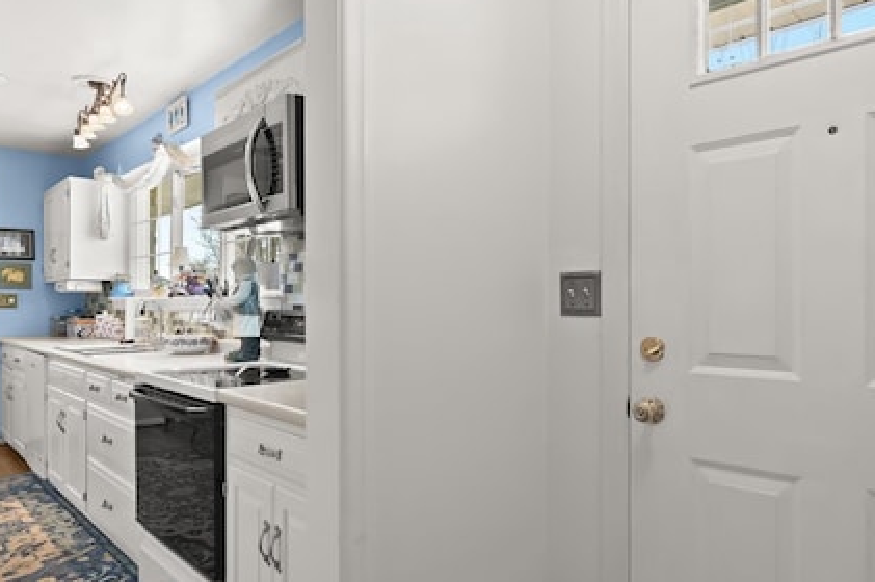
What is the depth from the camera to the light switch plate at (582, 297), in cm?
164.6
